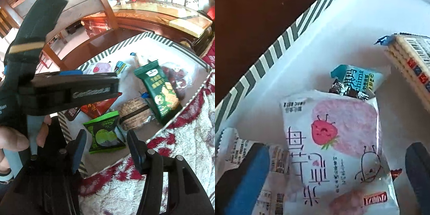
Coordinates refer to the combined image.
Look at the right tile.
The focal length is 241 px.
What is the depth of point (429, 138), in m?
0.17
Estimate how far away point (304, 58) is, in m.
0.21
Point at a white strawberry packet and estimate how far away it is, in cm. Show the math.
Position in the image: (336, 155)
Opposite edges: (288, 162), (382, 155)
Size in the image = sqrt((382 - 288)**2 + (162 - 155)**2) = 94 px
True size ~ 4.8 cm
Distance from the camera = focal length * true size / size in the image = 241 * 4.8 / 94 = 12.3 cm
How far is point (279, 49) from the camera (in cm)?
18.4
